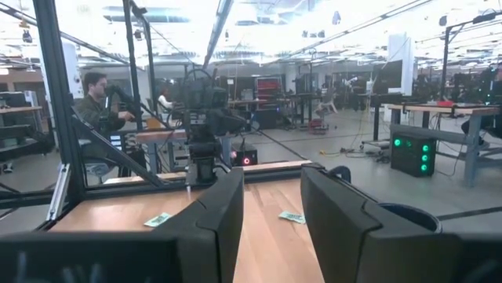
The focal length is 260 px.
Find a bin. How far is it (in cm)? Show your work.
Pixel: (413, 215)
Opposite edges: (389, 202), (441, 228)
Apparent size = sqrt((441 - 389)^2 + (228 - 202)^2) = 58 px
Real size ≈ 8.2 cm
Distance from the camera = focal length * real size / apparent size = 260 * 8.2 / 58 = 36.8 cm
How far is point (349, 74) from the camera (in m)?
5.10
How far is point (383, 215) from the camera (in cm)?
6.5
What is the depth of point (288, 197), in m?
0.67
